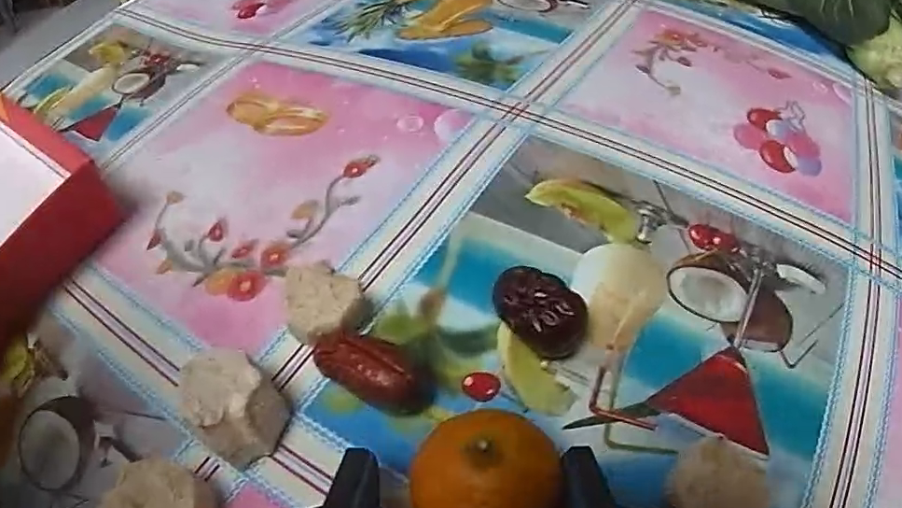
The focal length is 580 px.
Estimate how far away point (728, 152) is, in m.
0.200
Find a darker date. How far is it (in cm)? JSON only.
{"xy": [539, 311], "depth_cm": 14.1}
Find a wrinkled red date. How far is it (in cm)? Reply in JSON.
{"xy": [374, 370], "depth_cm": 13.5}
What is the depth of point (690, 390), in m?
0.142
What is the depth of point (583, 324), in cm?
14.3
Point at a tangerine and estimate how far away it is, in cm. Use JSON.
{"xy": [486, 496], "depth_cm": 10.3}
